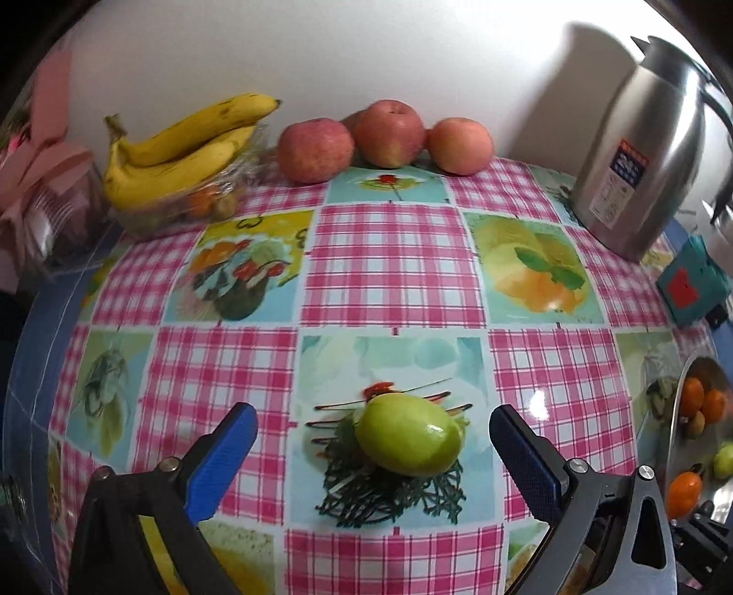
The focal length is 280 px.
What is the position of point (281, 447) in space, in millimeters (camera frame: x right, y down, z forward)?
(-51, 71, 143)

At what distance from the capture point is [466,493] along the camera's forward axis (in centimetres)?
12.9

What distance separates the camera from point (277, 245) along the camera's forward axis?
0.21 meters

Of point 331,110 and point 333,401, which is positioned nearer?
point 333,401

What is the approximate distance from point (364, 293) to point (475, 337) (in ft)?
0.26

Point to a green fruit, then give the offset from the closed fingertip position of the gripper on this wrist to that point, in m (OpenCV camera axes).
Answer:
(409, 433), offset (0.017, 0.014, -0.015)

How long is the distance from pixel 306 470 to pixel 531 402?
0.14m

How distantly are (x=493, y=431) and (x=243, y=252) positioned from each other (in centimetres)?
21.7

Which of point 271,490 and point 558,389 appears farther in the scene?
point 558,389

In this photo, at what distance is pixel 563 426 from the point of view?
14.2cm

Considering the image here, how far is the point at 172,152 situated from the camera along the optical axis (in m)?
0.20

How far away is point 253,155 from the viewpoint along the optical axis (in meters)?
0.23

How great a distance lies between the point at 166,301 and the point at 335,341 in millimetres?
153

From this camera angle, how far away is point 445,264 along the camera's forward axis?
0.20 metres

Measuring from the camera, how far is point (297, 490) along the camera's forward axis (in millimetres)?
132

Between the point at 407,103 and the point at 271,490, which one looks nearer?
the point at 271,490

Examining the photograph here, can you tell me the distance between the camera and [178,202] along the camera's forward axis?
20.8 cm

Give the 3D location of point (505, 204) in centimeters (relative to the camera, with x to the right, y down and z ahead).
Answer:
(13.5, -11.9, 24.3)
